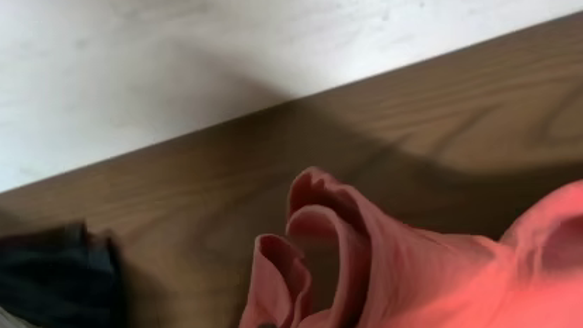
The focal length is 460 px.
which farther the spot at (509, 310) or the spot at (158, 133):
the spot at (158, 133)
3D dist the spot at (509, 310) to the spot at (528, 117):
18.4 centimetres
camera-to-spot at (190, 41) distance:
31.0 centimetres
the spot at (502, 314) distance from lens:
31.4 centimetres
the spot at (378, 138) / the spot at (502, 314) distance:
17.3 centimetres
estimated depth of the spot at (528, 117):
41.0 centimetres
distance camera to the spot at (20, 62):
27.6 centimetres
the spot at (378, 138) camera depth:
40.6 centimetres
